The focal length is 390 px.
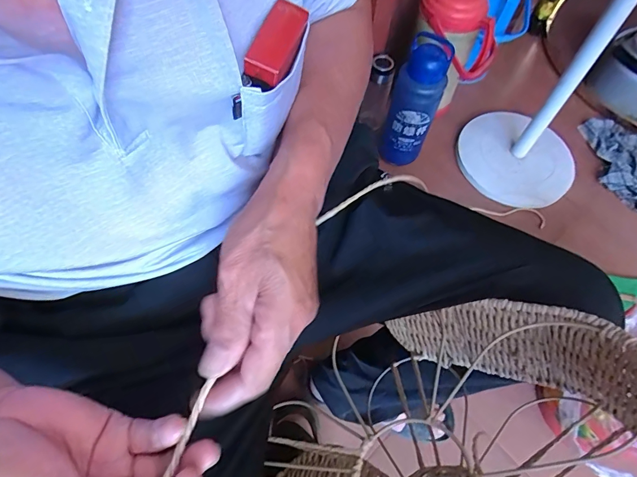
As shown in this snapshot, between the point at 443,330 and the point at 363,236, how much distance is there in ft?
0.436

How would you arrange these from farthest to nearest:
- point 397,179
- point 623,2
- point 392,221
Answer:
point 623,2, point 397,179, point 392,221

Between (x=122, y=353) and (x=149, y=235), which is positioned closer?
(x=149, y=235)

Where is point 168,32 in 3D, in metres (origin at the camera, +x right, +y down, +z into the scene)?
(-0.081, -0.112, 0.214)

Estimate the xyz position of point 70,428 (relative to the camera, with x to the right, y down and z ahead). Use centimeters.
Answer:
(-15.7, 12.1, 25.2)

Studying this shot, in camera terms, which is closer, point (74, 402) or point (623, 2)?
point (74, 402)

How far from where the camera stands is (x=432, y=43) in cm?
74.5

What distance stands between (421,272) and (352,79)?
0.631ft

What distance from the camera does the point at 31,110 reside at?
20.5cm

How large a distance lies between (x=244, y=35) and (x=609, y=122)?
1.150 metres

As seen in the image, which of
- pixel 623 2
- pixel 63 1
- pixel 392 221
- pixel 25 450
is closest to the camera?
pixel 63 1

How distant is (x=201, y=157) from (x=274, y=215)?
8.0 cm

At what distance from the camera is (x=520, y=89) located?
3.774ft

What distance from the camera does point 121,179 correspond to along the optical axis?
0.258m

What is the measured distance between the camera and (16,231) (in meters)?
0.244

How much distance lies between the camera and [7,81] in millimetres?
187

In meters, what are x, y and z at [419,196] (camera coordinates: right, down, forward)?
(0.112, -0.046, 0.424)

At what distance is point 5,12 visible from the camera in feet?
0.583

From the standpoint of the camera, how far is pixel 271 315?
0.815 ft

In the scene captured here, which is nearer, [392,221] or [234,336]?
[234,336]

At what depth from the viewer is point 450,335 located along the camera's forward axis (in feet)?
1.358

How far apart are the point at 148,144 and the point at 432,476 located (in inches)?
14.59

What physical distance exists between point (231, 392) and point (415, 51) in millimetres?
737
